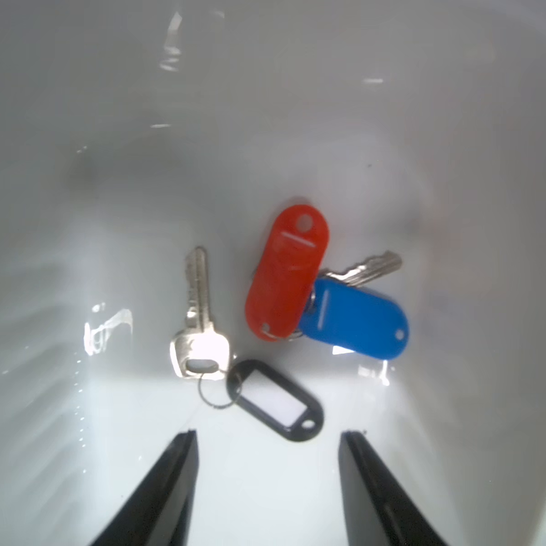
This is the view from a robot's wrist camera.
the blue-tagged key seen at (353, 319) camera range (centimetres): 11.5
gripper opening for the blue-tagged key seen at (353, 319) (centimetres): 2.1
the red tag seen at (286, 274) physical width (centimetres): 2.0
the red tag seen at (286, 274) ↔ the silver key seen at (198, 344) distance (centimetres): 5.0
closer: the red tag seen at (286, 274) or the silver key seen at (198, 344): red tag
